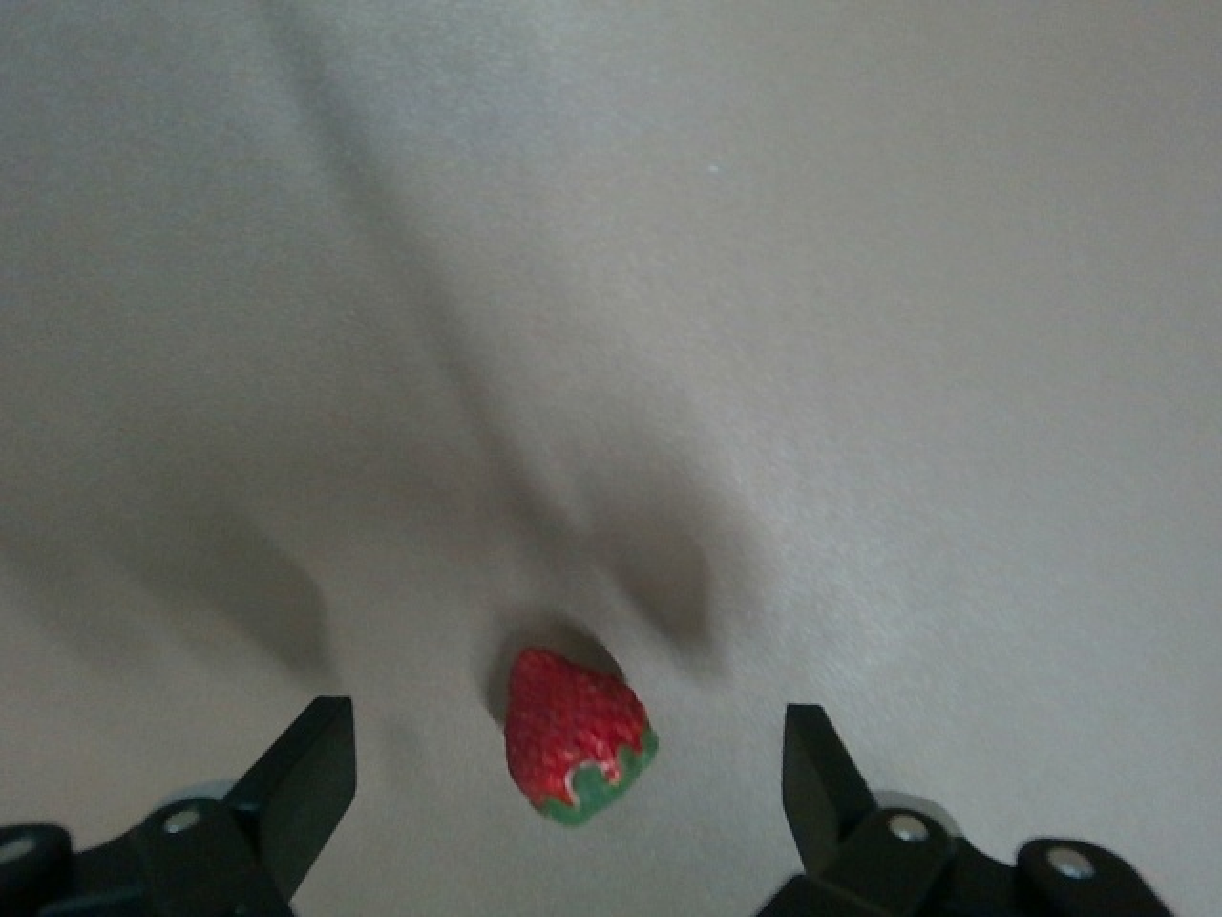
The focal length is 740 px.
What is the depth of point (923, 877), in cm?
9.5
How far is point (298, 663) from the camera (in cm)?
16.3
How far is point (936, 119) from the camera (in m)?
0.154
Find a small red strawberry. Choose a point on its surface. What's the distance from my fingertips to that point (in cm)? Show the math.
Where the fingertips would meet: pixel (570, 746), depth ≈ 16.4 cm
Small red strawberry: pixel (575, 738), depth ≈ 15.3 cm
Forward = object depth − fingertip depth = 15.3 − 16.4 = -1.1 cm
Right of the fingertips ≈ 0.2 cm
Down from the fingertips ≈ -0.6 cm
Straight-line distance = √(forward² + right² + down²) = √((-1.1)² + 0.2² + (-0.6)²) = 1.3 cm
